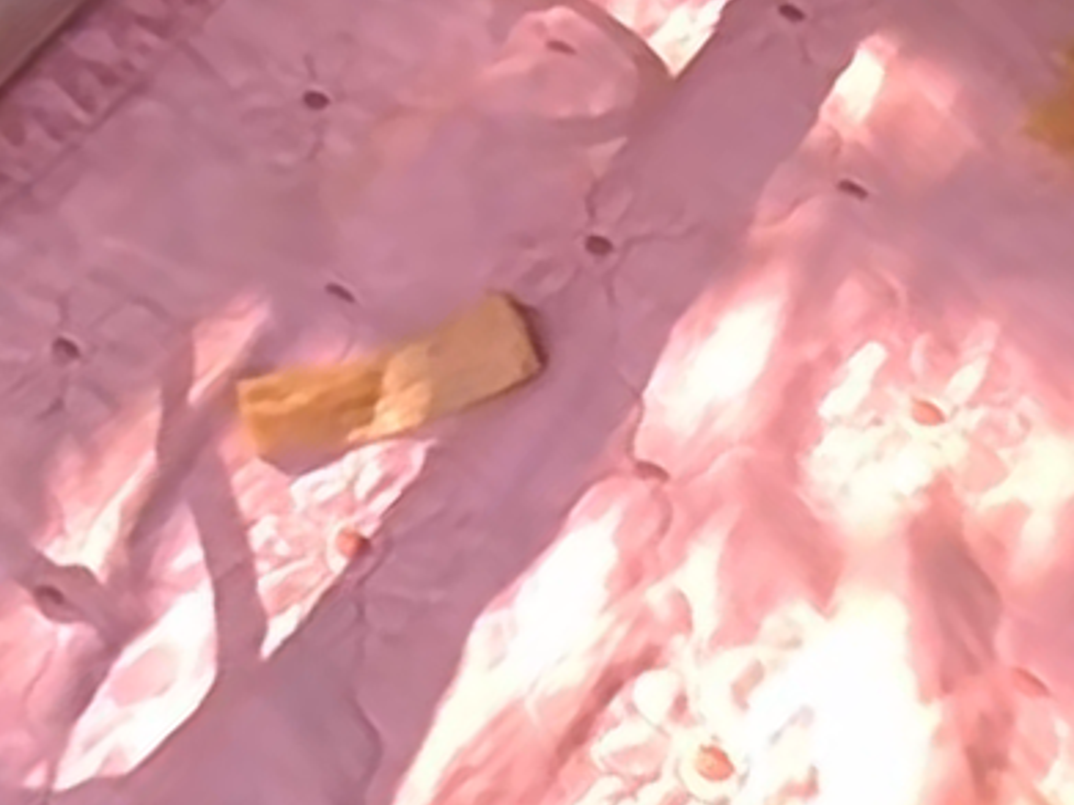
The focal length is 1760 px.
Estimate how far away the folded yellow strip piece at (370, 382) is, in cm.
60.0
